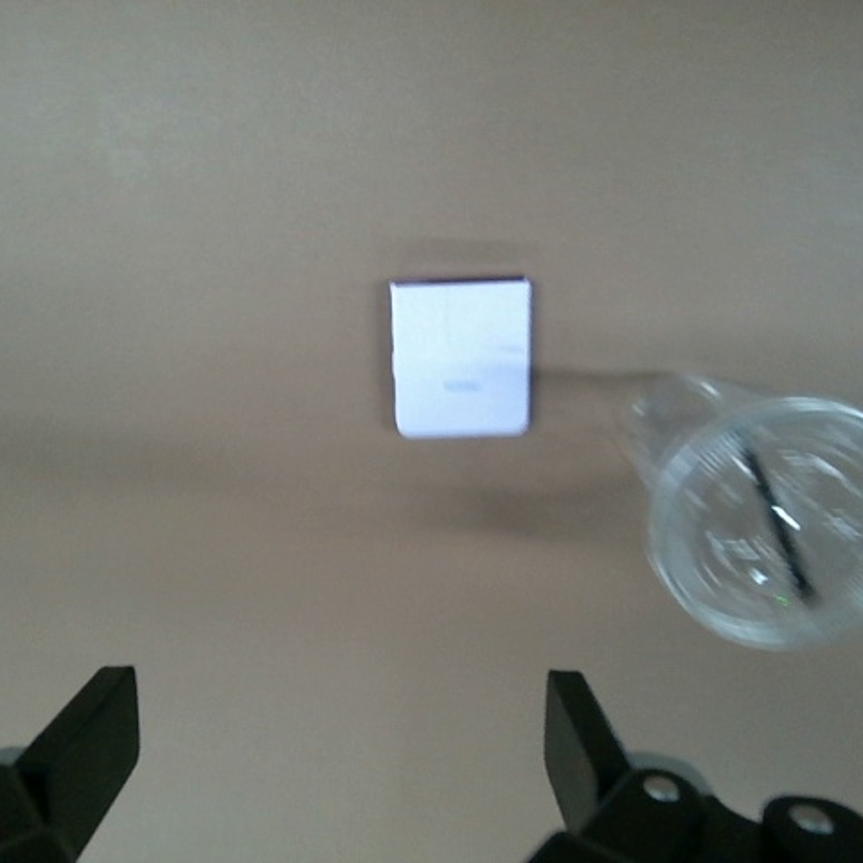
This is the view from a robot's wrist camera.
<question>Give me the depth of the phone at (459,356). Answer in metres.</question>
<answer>In this image, the depth of the phone at (459,356) is roughly 0.391 m.</answer>
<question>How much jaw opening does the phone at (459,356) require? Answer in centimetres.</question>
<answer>The breadth of the phone at (459,356) is about 7.8 cm.</answer>
